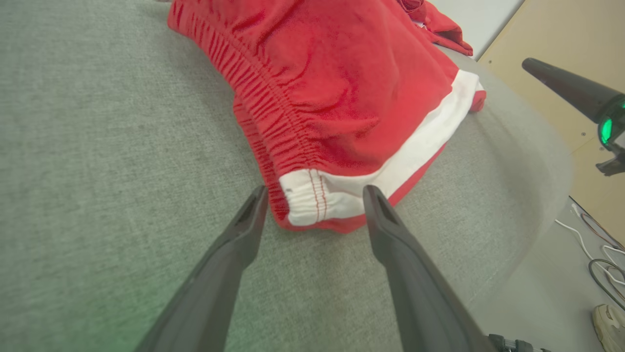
Query: distance from camera to the garment at [332, 88] in cm?
Result: 11.7 cm.
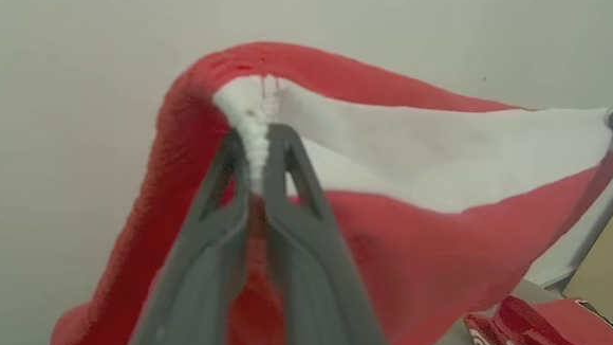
Query: distance from camera to pixel [81, 169] in cm?
Result: 35.7 cm.
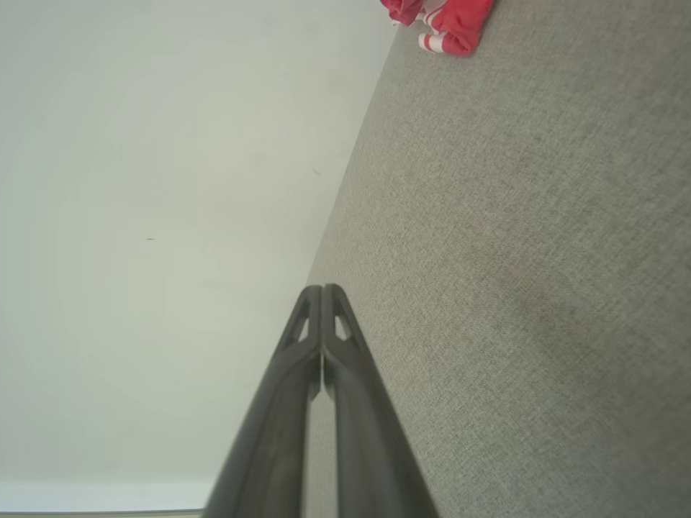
Query: distance from camera to the garment at [446, 21] in cm?
Result: 22.1 cm.
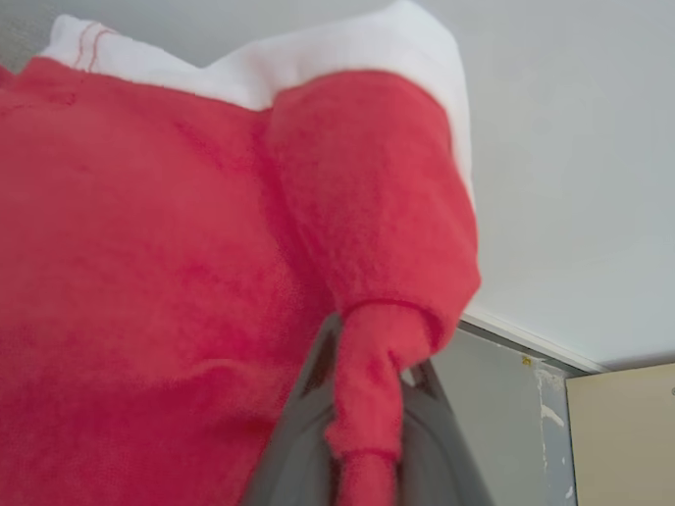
Query: distance from camera to pixel [641, 257] in cm?
Result: 49.7 cm.
